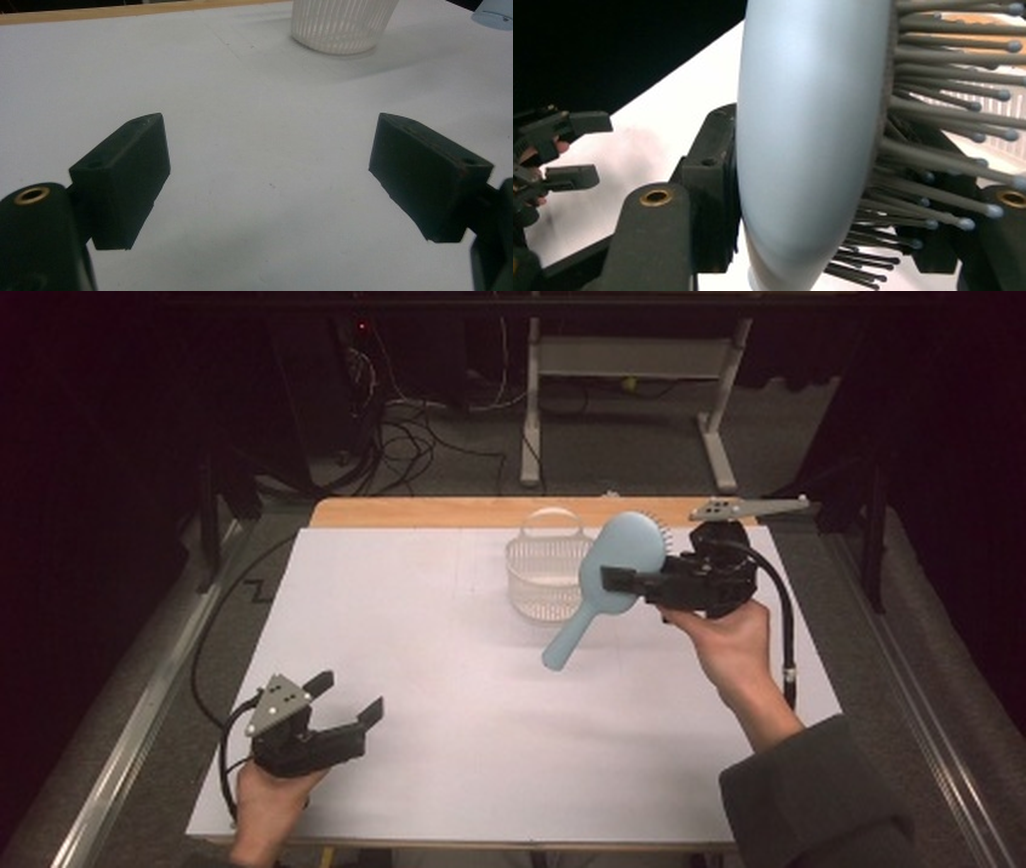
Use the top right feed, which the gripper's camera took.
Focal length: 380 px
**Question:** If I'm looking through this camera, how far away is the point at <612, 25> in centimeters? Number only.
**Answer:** 98.6

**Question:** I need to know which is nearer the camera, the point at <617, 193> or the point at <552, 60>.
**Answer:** point at <617, 193>

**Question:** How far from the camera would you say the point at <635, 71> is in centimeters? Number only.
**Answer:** 108.6

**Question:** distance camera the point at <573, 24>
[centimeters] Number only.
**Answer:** 93.4

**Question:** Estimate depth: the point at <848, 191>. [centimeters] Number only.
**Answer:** 5.8

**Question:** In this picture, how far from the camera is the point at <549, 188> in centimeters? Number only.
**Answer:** 34.3

